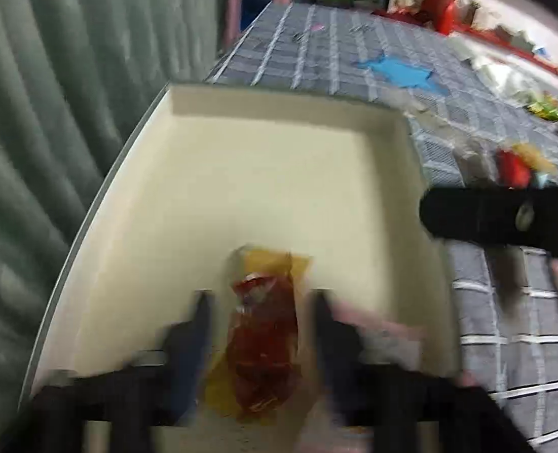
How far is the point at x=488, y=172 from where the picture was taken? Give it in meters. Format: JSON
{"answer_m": 0.250}

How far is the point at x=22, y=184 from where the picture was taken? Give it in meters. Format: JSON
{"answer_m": 0.354}

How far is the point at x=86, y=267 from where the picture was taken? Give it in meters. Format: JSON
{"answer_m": 0.153}

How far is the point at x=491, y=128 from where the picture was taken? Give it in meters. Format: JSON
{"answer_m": 0.295}

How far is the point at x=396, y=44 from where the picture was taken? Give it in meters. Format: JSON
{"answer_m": 0.413}

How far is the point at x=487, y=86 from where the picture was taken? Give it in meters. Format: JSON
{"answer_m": 0.372}

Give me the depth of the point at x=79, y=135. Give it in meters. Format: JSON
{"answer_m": 0.475}

